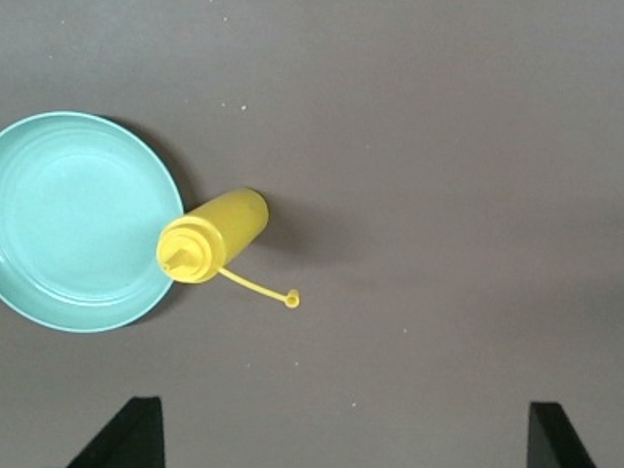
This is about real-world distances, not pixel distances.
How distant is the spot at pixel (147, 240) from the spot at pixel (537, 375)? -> 380 mm
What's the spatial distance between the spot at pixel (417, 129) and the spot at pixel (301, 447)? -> 326 mm
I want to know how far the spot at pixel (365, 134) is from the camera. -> 539 mm
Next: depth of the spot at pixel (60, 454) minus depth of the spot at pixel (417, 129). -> 130 mm
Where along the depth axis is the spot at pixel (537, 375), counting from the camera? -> 568 mm
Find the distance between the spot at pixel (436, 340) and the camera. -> 574 mm
